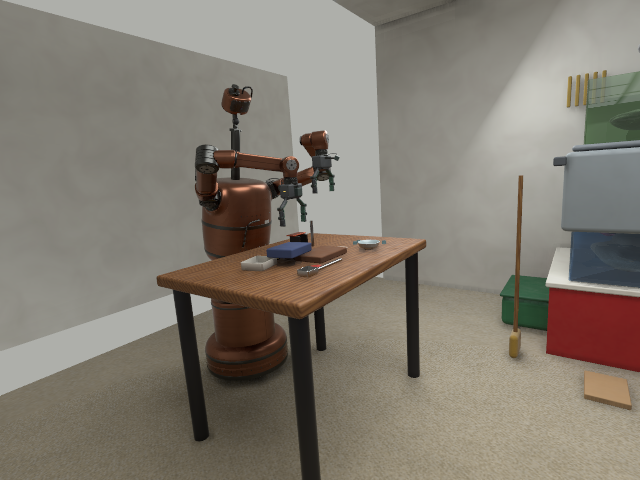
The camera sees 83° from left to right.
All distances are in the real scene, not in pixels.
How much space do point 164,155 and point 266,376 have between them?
2.678m

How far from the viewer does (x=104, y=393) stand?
211.4 centimetres

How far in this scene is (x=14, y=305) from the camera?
283.1 centimetres

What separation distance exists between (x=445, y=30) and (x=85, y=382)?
3834 mm

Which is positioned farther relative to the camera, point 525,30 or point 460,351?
point 525,30

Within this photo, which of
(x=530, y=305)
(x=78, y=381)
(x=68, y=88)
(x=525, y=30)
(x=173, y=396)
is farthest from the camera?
(x=68, y=88)

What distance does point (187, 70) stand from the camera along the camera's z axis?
154.98 inches

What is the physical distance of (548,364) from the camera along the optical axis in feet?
6.924

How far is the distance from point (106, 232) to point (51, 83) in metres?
1.294

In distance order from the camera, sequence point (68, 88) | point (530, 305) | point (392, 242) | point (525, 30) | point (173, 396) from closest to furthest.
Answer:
point (392, 242) < point (173, 396) < point (530, 305) < point (525, 30) < point (68, 88)

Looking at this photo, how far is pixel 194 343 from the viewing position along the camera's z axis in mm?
1606

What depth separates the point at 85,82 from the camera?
314.6 centimetres

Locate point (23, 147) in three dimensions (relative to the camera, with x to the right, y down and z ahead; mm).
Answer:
(-2323, -725, 2823)

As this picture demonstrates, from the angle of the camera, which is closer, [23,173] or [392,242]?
[392,242]

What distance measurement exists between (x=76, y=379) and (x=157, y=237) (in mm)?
1736

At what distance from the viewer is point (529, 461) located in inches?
56.72

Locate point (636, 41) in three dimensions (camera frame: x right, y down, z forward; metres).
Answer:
(2.163, -1.357, 2.462)

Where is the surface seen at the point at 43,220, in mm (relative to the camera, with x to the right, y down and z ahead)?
(-2267, -160, 2954)

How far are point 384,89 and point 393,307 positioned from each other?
211.4cm

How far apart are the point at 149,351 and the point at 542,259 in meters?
3.200

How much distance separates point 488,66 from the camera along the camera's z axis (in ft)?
9.843

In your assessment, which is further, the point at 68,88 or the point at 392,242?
the point at 68,88

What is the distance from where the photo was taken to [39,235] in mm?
2937
